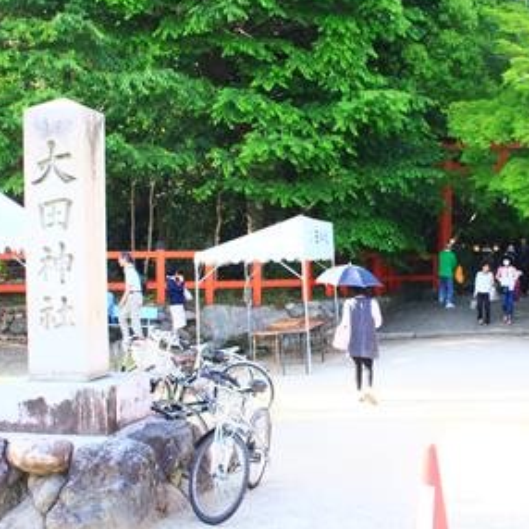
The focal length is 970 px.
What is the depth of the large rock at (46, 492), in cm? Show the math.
Edges: (45, 475), (45, 515)
Physical size ≈ 28.9 cm
Size in pixels = 515 - 475 = 40 px
Depth = focal length × physical size / size in pixels = 970 × 28.9 / 40 = 700.8 cm
